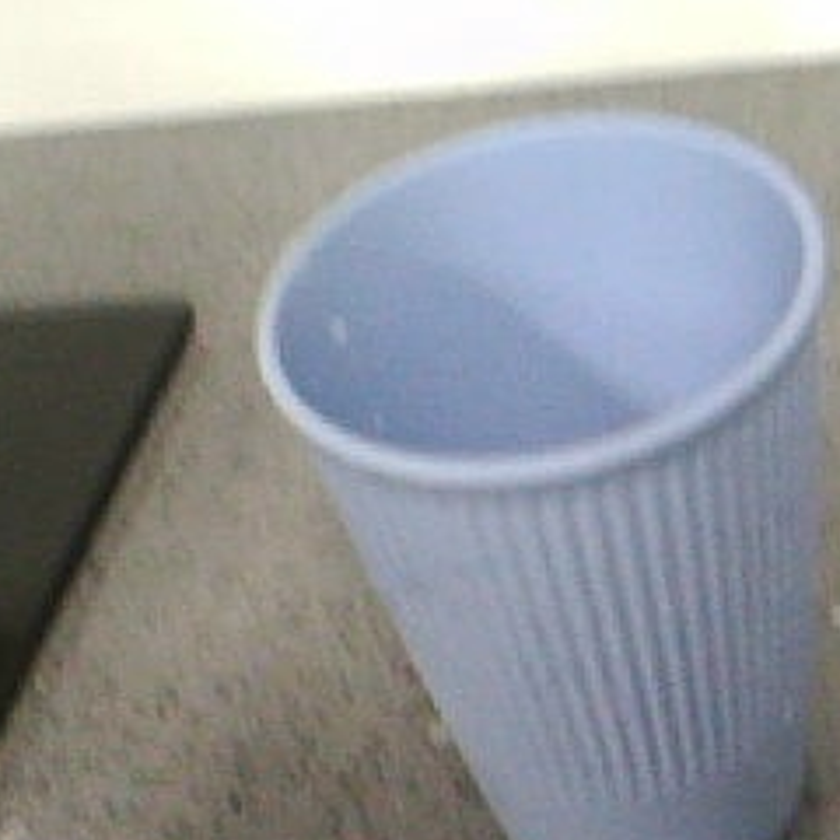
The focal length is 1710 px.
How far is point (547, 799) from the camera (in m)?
0.26
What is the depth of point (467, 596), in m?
0.23
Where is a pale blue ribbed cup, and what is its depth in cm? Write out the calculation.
Location: (544, 341)
Opposite edges: (458, 139), (799, 790)
Span in the image = √((799 − 458)² + (790 − 139)²) = 735 px
True span ≈ 11.9 cm
Distance = focal length × true span ÷ span in the image = 1710 × 11.9 ÷ 735 = 27.7 cm
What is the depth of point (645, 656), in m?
0.24
